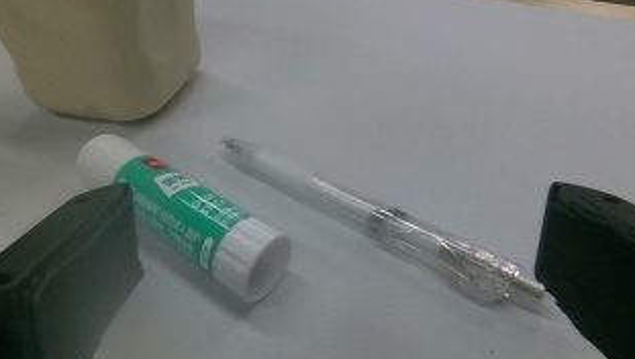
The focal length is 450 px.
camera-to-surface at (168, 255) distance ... 0.16 meters
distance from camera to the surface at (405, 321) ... 0.15 meters
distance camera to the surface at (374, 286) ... 0.16 meters
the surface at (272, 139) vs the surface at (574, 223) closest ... The surface at (574, 223)
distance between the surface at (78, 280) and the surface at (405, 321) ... 0.11 meters
